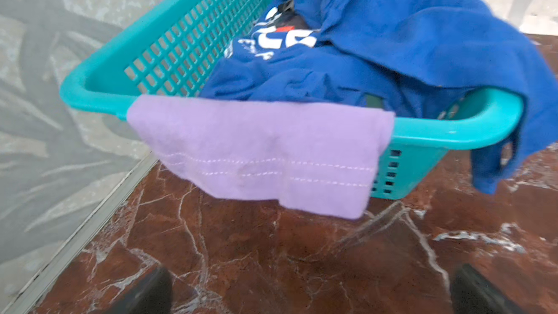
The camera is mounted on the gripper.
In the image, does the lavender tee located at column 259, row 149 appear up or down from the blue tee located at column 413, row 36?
down
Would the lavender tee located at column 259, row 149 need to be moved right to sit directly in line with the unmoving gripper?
yes
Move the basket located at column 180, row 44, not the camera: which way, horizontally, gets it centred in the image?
right
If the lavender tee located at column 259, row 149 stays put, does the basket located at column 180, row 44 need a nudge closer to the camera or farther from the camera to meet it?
closer
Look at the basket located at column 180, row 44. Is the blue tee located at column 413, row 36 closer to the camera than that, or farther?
closer
